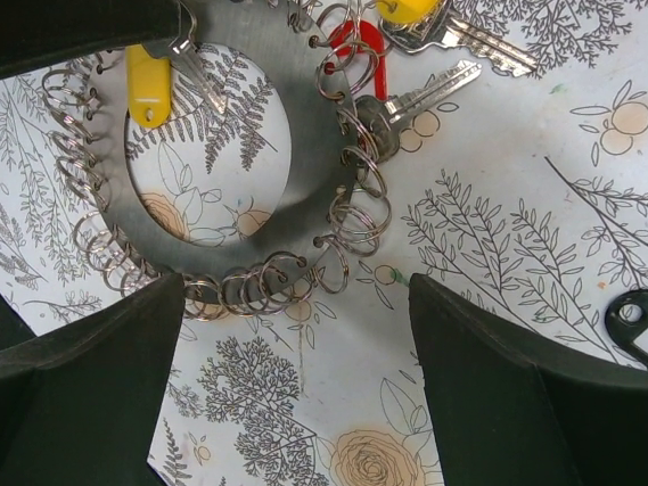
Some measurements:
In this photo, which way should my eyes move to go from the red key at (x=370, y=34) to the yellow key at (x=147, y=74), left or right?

Left.

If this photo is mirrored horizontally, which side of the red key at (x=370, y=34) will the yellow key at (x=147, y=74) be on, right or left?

Right.

